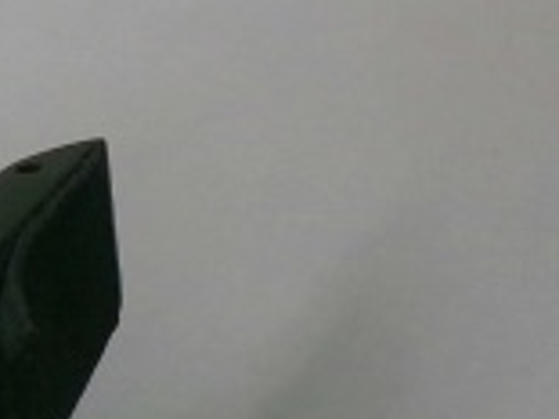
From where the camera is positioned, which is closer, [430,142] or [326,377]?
[326,377]

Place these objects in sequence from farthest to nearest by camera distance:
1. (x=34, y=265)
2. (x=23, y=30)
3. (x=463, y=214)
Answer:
(x=23, y=30)
(x=463, y=214)
(x=34, y=265)

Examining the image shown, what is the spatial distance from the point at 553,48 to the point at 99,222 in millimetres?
174

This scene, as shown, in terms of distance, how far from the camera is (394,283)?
17.7 centimetres

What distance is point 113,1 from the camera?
0.727 feet

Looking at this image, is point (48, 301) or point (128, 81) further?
point (128, 81)

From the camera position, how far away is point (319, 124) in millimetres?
202

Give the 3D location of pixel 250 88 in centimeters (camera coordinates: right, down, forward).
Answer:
(-0.7, -3.2, 20.7)

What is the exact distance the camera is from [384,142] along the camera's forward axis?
201 millimetres

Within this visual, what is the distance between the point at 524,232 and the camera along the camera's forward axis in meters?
0.188

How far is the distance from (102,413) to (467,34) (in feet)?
0.480

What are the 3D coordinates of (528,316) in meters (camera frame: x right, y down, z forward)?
(0.057, 0.024, 0.175)

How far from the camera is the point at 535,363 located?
0.168 meters

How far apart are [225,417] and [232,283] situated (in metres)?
0.030

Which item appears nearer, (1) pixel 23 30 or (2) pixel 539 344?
(2) pixel 539 344

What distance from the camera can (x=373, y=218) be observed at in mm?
187

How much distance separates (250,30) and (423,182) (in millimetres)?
67

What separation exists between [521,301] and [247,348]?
6.3 cm

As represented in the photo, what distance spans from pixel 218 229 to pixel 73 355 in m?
0.093

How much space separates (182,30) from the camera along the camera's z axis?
0.712 feet

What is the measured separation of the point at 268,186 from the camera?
190 mm

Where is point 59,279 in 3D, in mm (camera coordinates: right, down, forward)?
(-23, 7, 85)

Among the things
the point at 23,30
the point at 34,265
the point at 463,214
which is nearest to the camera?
the point at 34,265
